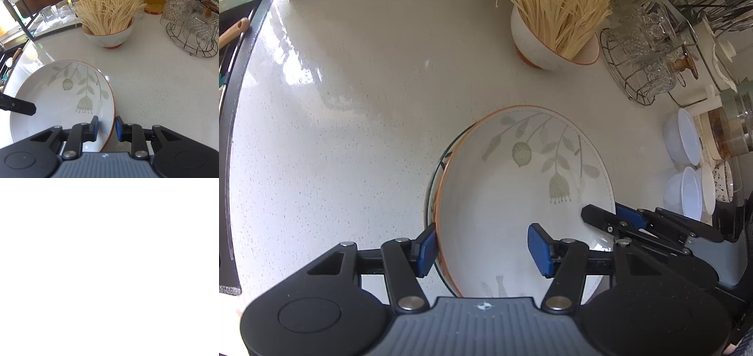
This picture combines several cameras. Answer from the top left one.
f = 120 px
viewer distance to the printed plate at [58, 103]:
18.1 cm
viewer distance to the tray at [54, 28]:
37.0 cm
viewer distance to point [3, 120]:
23.9 cm
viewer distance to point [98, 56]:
27.8 cm
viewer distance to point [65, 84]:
18.2 cm
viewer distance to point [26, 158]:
4.3 cm
